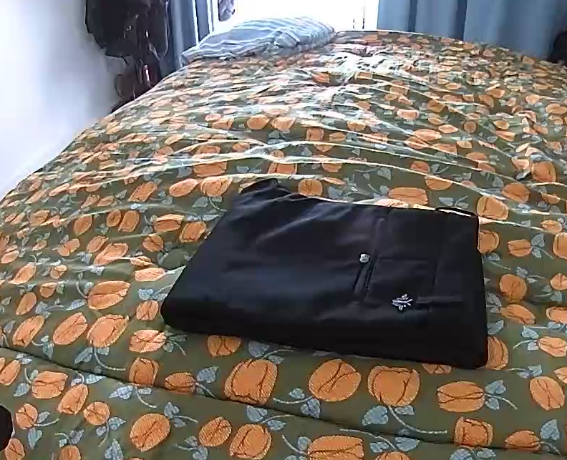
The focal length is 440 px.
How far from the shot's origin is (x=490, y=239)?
499 mm

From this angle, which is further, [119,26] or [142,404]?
[119,26]

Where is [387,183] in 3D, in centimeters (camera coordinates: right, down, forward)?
(14.7, -7.0, 63.0)

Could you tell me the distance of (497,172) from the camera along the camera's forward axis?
688 millimetres

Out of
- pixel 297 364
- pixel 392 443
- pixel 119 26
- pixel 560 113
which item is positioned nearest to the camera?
pixel 392 443

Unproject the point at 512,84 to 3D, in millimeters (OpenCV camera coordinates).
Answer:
(585, -437, 1061)

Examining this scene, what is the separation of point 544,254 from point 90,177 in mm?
767

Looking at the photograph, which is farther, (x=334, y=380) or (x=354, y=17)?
(x=354, y=17)

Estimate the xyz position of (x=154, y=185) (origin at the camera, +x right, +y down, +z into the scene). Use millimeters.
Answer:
(-206, -78, 685)

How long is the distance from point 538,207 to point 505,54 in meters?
1.068

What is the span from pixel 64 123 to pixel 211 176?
2197mm

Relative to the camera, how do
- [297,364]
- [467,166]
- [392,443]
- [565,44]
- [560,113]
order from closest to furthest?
[392,443], [297,364], [467,166], [560,113], [565,44]

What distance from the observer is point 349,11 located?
259.0cm

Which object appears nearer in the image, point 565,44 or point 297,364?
point 297,364

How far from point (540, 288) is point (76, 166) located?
34.78 inches

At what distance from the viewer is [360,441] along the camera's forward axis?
12.43 inches

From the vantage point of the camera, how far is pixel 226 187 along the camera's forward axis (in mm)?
638

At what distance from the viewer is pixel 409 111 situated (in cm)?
89.0

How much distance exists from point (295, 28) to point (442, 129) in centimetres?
82.1

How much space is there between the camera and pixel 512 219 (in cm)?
54.6

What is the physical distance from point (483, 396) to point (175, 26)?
277.2 centimetres

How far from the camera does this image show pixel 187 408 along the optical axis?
359 mm

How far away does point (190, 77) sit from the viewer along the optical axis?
1288 millimetres
